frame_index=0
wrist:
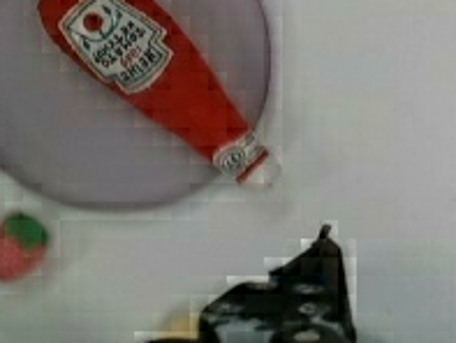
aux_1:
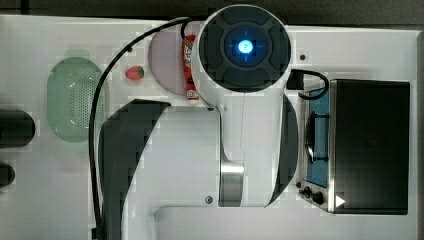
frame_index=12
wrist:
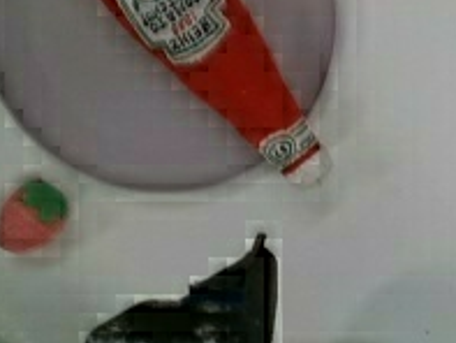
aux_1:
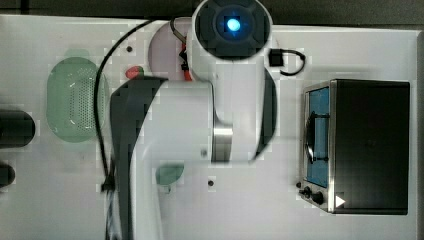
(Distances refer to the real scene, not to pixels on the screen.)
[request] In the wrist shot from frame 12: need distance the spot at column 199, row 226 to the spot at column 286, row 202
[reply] Somewhere around 6.0 cm.
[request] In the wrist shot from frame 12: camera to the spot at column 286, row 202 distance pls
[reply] That's 48.9 cm.
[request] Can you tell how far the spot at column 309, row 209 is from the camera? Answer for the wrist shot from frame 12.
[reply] Roughly 48.9 cm.
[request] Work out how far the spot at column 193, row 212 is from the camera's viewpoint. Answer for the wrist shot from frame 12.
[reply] Estimated at 49.4 cm.
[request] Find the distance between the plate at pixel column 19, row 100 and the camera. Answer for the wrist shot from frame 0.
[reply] The camera is 55.3 cm from the plate at pixel column 19, row 100.
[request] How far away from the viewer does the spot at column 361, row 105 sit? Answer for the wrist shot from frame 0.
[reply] The spot at column 361, row 105 sits about 54.9 cm away.
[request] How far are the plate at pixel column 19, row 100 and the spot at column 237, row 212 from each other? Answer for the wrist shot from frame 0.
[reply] 18.3 cm or so.
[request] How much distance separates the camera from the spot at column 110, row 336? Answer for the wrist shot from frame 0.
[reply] I'd estimate 57.0 cm.
